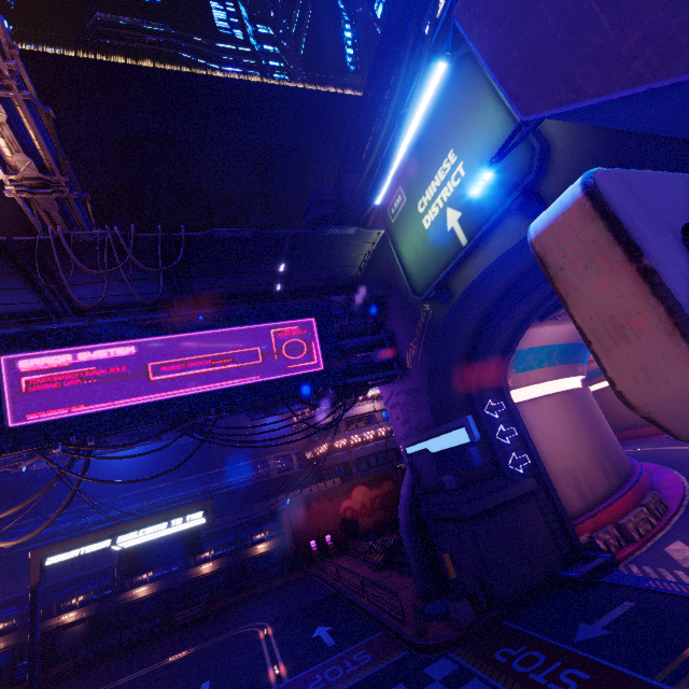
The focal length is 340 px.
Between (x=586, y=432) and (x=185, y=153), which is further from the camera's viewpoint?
(x=185, y=153)

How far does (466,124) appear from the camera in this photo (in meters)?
11.7

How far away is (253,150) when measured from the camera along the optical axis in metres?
69.9

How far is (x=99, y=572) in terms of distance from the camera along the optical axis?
28.3 metres

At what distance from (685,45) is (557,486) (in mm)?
19904

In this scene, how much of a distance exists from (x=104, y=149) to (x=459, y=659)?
82.2 metres

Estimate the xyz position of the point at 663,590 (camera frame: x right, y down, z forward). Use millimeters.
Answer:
(11119, 8569, 12000)

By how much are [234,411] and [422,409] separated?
9.36 metres

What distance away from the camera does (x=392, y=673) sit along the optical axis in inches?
484

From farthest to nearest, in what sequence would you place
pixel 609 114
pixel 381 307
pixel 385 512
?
pixel 385 512 → pixel 381 307 → pixel 609 114

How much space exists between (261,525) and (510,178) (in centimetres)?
3498

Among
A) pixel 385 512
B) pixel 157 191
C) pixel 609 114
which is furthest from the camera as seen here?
pixel 157 191

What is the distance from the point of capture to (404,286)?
1783 centimetres

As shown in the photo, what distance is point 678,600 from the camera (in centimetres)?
1137

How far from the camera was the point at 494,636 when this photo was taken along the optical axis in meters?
12.5

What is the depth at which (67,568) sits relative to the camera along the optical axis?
28125 mm

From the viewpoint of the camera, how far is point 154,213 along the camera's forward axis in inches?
2549

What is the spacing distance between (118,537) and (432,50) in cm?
2156

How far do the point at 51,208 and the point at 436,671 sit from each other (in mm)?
26969

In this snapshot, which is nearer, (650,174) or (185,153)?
(650,174)

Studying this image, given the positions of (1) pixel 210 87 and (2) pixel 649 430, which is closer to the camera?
(2) pixel 649 430

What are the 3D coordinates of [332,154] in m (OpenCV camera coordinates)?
(-2.74, -41.99, 76.12)

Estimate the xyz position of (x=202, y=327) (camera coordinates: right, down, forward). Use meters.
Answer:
(-6.24, -0.74, 15.19)
